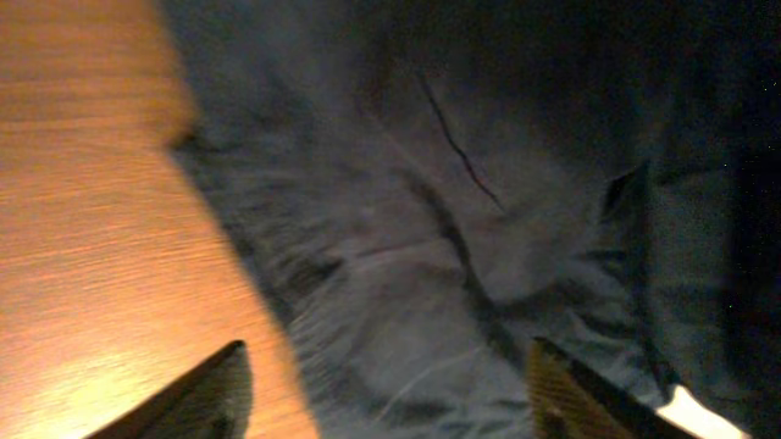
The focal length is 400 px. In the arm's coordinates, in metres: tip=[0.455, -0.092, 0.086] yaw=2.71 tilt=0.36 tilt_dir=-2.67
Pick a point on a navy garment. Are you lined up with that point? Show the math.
Navy garment: at (459, 157)
Spot straight below the gripper: (344, 258)
Error right in the picture: about 0.055 m
Error up in the picture: about 0.046 m
Picture right, in the arm's axes = (cos(yaw), sin(yaw)) = (cos(2.71), sin(2.71)) = (-0.908, 0.418)
Picture up, in the arm's axes = (-sin(yaw), cos(yaw)) = (-0.418, -0.908)
Move = error right * picture right + error up * picture up = 0.055 * (-0.908, 0.418) + 0.046 * (-0.418, -0.908) = (-0.069, -0.019) m
Goal = tip + move = (0.455, -0.092) + (-0.069, -0.019) = (0.386, -0.111) m
Distance to move = sqrt((-0.069)^2 + (-0.019)^2) = 0.072 m
Lined up (within 0.02 m)? 0.072 >= 0.02, so no
